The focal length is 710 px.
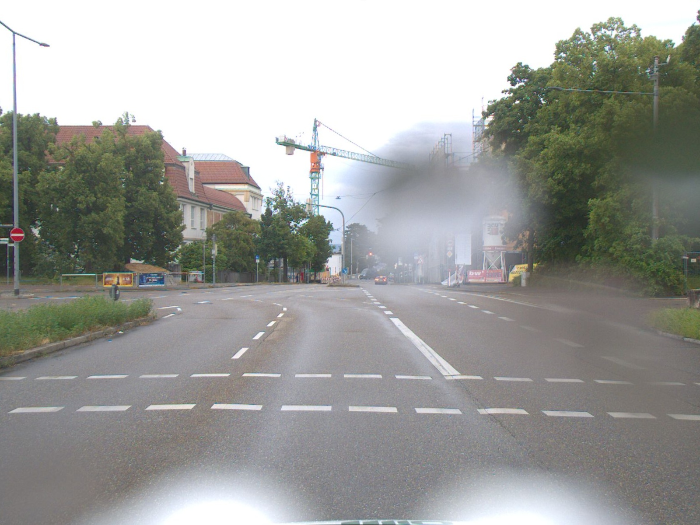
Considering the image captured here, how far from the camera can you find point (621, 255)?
34.0 metres

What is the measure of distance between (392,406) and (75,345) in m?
8.26

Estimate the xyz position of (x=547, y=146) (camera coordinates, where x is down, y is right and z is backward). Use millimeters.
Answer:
(-6085, 10877, -38591)

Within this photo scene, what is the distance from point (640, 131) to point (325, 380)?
32598 mm

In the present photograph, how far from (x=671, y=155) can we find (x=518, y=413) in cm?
3386

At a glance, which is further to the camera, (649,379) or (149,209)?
(149,209)

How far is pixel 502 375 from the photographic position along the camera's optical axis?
9.99m

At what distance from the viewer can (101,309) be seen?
15.9 metres

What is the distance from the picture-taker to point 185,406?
741 cm

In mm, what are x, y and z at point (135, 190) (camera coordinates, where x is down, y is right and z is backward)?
(-5694, -17657, -58362)

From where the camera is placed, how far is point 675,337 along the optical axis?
16109mm

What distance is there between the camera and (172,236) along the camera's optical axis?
59.3 meters

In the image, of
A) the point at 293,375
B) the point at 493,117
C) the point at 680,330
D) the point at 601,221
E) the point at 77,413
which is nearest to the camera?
the point at 77,413

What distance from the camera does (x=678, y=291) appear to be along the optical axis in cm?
3348

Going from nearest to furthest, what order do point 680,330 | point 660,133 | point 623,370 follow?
point 623,370
point 680,330
point 660,133

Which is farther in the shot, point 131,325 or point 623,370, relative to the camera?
point 131,325

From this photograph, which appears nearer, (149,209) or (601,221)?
(601,221)

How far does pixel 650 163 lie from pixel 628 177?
11.4 feet

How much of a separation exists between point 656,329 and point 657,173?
1896 cm

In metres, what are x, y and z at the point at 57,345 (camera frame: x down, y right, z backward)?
(1.41, -5.20, -12.66)

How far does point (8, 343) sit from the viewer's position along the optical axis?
435 inches

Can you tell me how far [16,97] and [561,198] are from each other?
27694mm

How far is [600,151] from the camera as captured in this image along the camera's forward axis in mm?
37775
